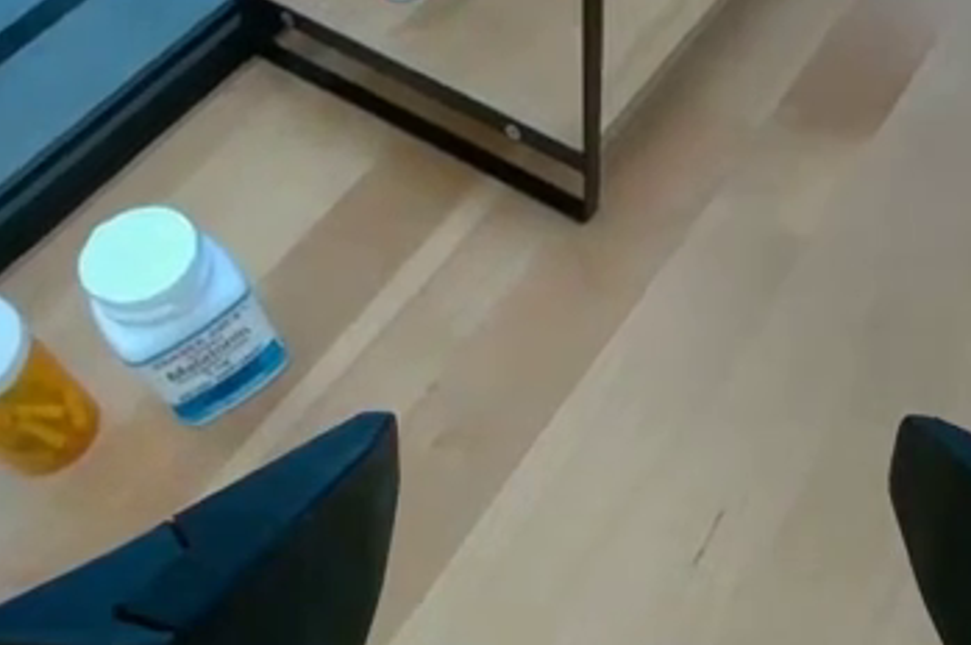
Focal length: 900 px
The white bottle at x=182, y=321 would vanish from the frame earliest under a pan in which direction, right or left? Answer: Right
In a per-half count of items, which half's total, right or left, does the white bottle at x=182, y=321 add to? Answer: Left
